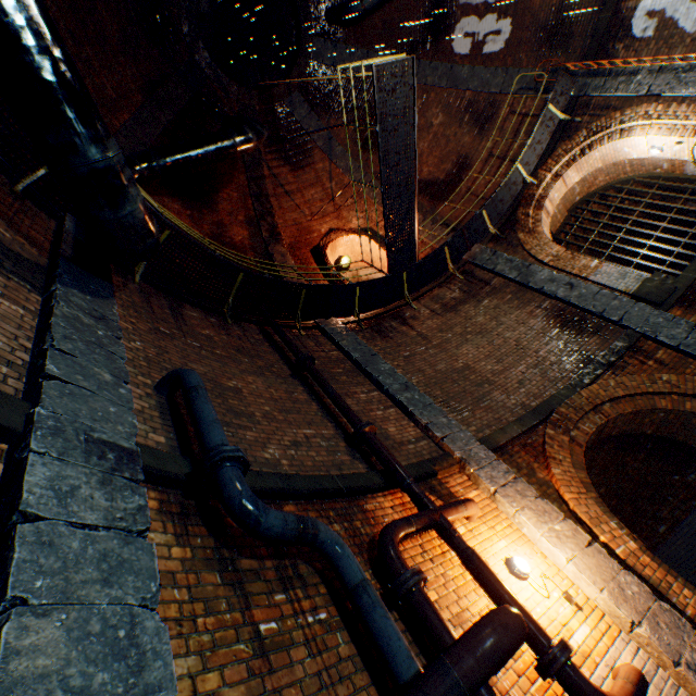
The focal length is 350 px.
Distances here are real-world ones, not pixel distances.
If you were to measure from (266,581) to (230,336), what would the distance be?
493 cm

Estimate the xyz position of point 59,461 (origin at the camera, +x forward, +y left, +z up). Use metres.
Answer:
(1.85, 1.54, -0.60)

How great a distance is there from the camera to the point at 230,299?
755 cm

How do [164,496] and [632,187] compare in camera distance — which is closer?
[164,496]

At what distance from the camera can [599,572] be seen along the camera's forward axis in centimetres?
432

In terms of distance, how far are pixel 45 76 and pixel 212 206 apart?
877 centimetres

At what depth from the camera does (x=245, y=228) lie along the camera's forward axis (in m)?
11.4

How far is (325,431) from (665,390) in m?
6.61

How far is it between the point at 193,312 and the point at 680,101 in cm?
1224

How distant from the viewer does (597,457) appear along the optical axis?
8.97 m

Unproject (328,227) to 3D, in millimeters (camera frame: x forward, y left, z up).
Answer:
(12844, 702, 4435)

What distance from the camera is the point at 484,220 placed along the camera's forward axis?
35.3 ft

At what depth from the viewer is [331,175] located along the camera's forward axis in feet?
43.8

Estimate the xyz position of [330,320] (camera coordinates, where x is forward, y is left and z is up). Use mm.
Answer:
(9328, 481, 743)

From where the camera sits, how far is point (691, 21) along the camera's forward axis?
797cm

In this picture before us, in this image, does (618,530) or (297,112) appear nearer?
(618,530)

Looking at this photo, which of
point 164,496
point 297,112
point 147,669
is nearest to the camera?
point 147,669

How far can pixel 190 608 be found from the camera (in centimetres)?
202

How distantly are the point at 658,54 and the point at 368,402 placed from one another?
1110 cm

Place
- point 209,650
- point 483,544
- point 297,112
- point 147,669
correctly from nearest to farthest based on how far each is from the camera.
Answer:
point 147,669 < point 209,650 < point 483,544 < point 297,112

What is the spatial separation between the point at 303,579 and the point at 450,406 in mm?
5021

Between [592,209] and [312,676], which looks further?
[592,209]

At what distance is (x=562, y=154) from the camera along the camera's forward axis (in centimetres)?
1022
